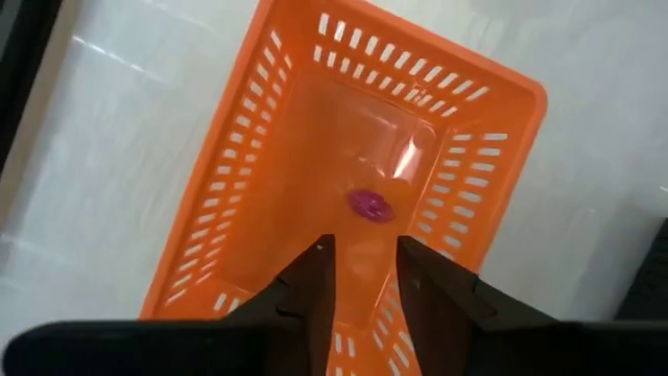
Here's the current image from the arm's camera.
The span of the purple trinket @ (367, 205) from edge to edge is 1.4 centimeters.
Measured from the camera, the purple trinket @ (367, 205) is 18.2 centimeters away.
The image puts the orange basket @ (312, 188) at a depth of 18.1 centimeters.
